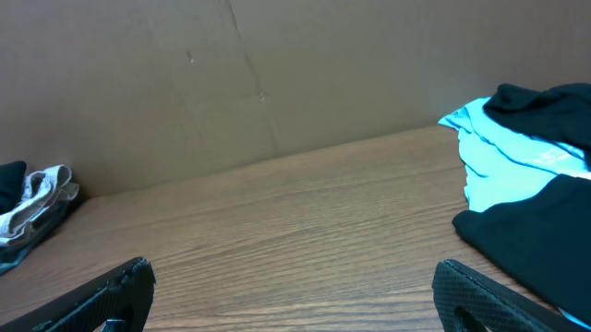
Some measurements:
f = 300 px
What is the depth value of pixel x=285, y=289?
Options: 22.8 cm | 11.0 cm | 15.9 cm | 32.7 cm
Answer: 32.7 cm
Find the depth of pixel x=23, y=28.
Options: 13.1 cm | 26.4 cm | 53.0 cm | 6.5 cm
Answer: 53.0 cm
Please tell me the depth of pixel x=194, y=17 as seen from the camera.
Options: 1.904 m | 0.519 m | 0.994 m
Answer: 0.519 m
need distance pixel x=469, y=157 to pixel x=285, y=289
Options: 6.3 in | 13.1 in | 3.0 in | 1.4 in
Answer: 13.1 in
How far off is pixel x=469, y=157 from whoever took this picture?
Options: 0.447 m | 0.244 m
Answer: 0.447 m
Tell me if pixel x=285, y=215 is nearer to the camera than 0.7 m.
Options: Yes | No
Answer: Yes
